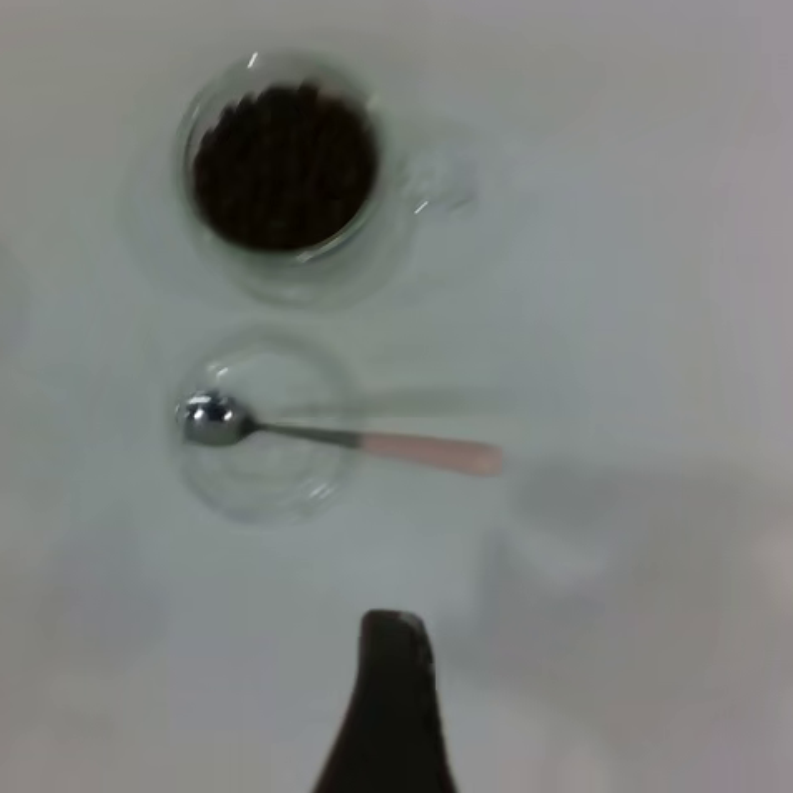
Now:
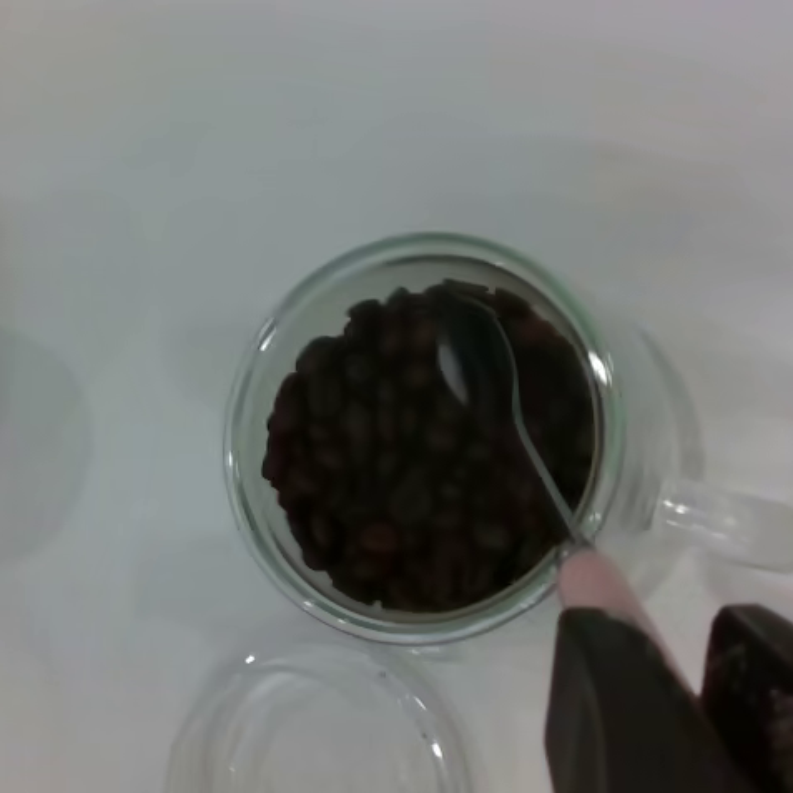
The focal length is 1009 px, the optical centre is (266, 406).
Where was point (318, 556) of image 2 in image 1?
[246, 243]
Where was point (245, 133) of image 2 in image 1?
[80, 37]
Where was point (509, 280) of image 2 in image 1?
[309, 64]
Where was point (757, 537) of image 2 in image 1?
[460, 197]
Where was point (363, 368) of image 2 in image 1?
[241, 132]
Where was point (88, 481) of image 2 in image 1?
[33, 297]
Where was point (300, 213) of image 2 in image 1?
[137, 81]
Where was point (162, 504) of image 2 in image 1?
[96, 295]
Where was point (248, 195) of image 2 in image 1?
[95, 77]
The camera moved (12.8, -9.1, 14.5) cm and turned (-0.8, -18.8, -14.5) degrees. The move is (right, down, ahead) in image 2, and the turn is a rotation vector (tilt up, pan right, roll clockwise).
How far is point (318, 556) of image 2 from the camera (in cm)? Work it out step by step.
Same point in image 1: (246, 243)
Lens distortion: small
With the camera's turn undone = (246, 243) rotated by (0.8, 18.8, 14.5) degrees = (631, 263)
Shift in x = 631 - 318 = 313 px
Pixels from centre = 631 - 266 = 365 px
Depth = (focal length * move right - pixels from centre * move ahead) / shift = (1009 * 12.8 - 365 * 14.5) / 313 = (12915.2 - 5292.5) / 313 = 7622.7 / 313 = 24.4 cm
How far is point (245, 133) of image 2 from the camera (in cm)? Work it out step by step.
Same point in image 1: (80, 37)
Lens distortion: small
With the camera's turn undone = (80, 37) rotated by (0.8, 18.8, 14.5) degrees = (513, 25)
Shift in x = 513 - 245 = 268 px
Pixels from centre = 513 - 266 = 247 px
Depth = (focal length * move right - pixels from centre * move ahead) / shift = (1009 * 12.8 - 247 * 14.5) / 268 = (12915.2 - 3581.5) / 268 = 9333.7 / 268 = 34.8 cm
